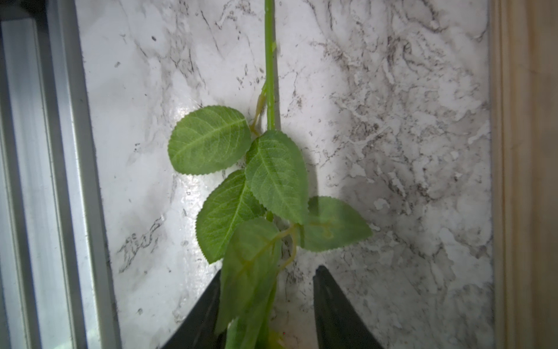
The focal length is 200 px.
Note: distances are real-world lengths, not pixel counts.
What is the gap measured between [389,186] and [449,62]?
8.4 cm

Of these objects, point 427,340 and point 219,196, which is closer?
point 219,196

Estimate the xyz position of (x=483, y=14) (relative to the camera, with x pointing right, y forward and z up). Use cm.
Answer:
(13.2, 13.0, 9.6)

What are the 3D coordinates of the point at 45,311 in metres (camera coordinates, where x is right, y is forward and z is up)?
(-0.151, 0.123, -0.083)

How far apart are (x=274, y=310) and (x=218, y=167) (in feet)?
0.307

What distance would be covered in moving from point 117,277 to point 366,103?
0.192 meters

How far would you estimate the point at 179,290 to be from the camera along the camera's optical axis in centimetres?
12.6

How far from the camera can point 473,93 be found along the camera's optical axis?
0.432 feet

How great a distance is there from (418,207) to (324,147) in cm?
7.2

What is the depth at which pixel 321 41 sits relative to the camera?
0.125m

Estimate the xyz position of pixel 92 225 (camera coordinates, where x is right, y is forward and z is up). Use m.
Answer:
(-0.121, 0.123, -0.031)

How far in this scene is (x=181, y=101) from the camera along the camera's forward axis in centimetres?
12.2

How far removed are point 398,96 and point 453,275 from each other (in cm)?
11.5

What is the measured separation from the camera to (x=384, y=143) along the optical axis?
0.130 meters

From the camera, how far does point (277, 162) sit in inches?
4.25

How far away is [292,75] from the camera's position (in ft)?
0.409

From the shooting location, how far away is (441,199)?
0.437ft

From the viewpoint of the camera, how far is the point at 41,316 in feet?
0.405

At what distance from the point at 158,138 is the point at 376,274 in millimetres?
163

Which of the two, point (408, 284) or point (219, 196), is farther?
point (408, 284)
